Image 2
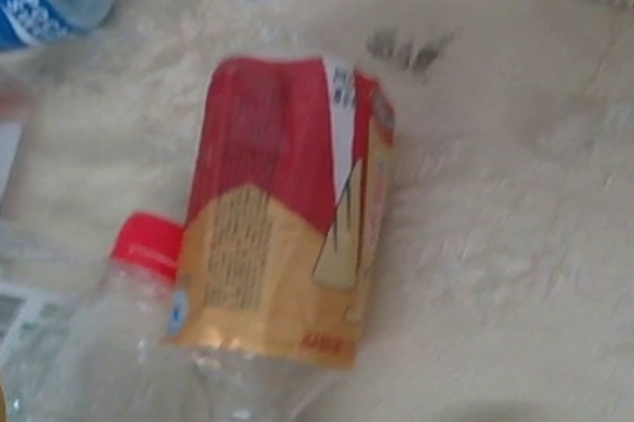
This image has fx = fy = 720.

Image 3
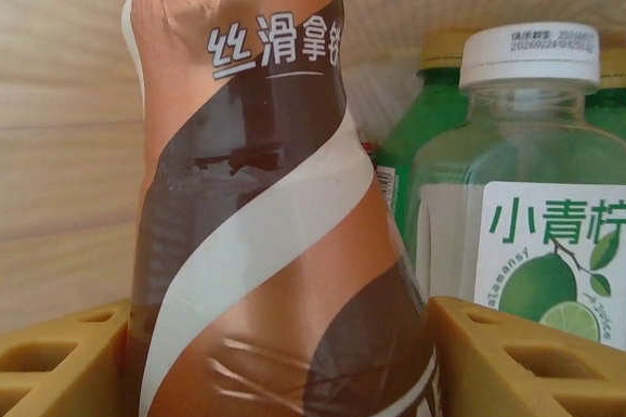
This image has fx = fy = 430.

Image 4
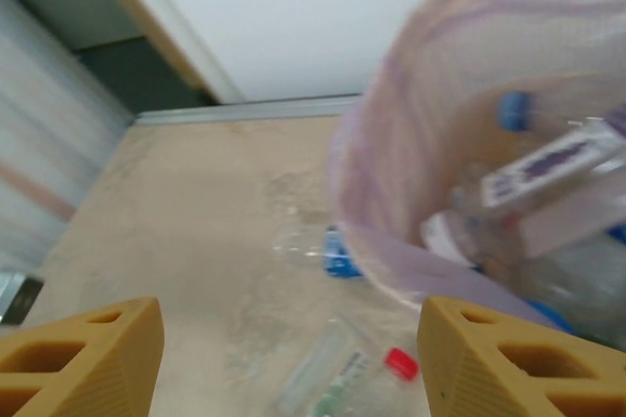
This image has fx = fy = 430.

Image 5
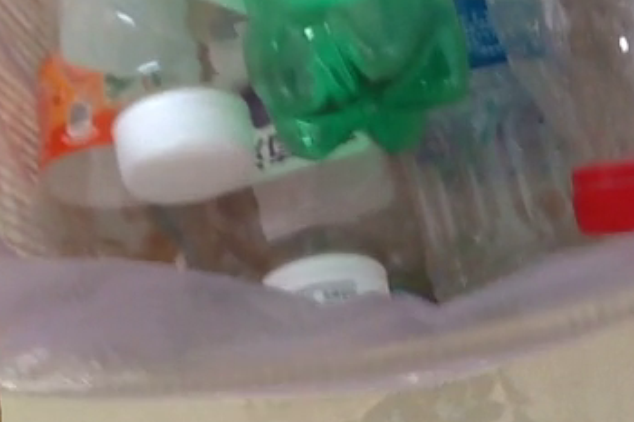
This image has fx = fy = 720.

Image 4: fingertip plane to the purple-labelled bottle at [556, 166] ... 0.150 m
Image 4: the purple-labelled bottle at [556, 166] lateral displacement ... 0.152 m right
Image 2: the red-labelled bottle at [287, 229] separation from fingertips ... 0.109 m
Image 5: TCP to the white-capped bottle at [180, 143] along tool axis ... 0.107 m
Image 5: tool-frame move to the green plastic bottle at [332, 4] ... 0.006 m left, then 0.016 m up, then 0.116 m forward
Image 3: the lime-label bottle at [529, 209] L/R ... right
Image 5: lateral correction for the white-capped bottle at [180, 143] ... 0.048 m left
